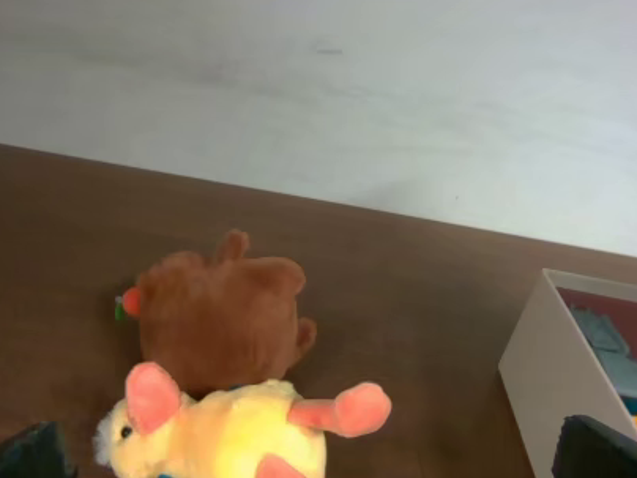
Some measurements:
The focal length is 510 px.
Operator: displacement to the yellow plush at (227, 451), fingertip origin, gripper axes
Robot: Approximately 3.8cm left, 9.6cm down and 9.0cm forward.
Operator: How far must the end effector move forward until its tips are level with the brown plush at (224, 333)?
Robot: 17.1cm or so.
Operator: Where is the brown plush at (224, 333) left-right relative to the gripper fingers, and how far?
Robot: From here, 5.2cm left.
